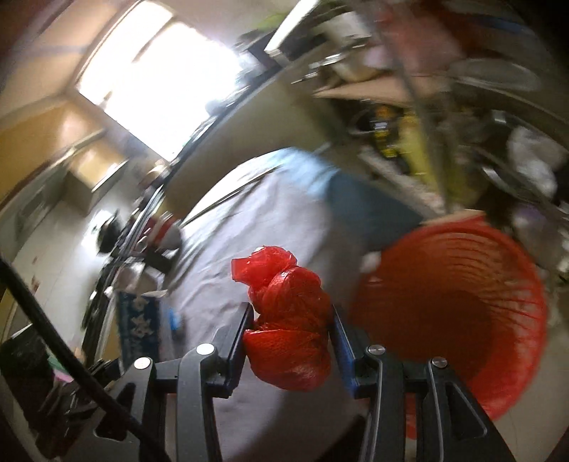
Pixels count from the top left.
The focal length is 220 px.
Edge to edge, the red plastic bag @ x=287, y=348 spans 1.6 inches.
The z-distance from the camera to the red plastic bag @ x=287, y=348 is 3.6 inches.
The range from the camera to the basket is 8.9 inches.
